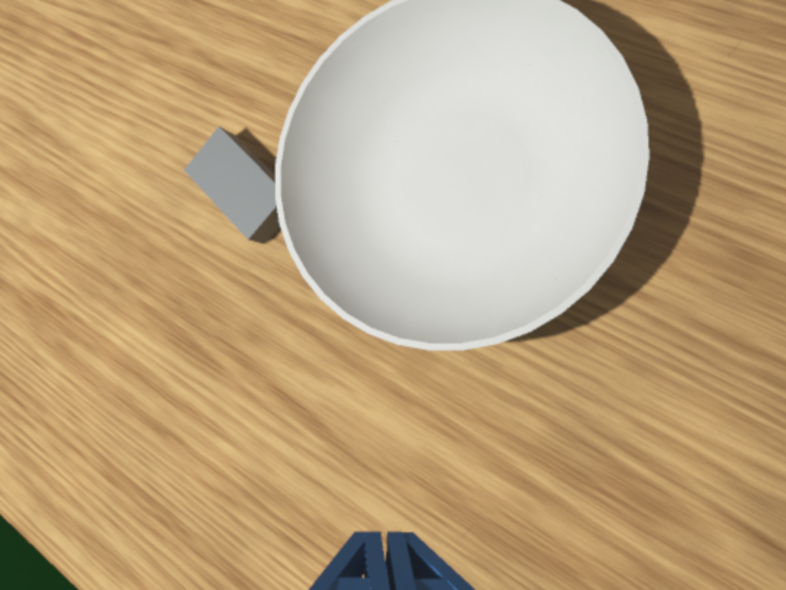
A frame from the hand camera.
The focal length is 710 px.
my fingertips and the bowl located at (x=461, y=165): how far apart?

Approximately 28.1 cm

my fingertips and the surface at (x=724, y=164): how far apart?

Approximately 28.6 cm

my fingertips and the block located at (x=237, y=184): how far apart?

Approximately 31.0 cm

my fingertips and the surface at (x=96, y=405): how far apart?

Approximately 37.5 cm

my fingertips and the surface at (x=197, y=447): how far apart?

Approximately 32.5 cm

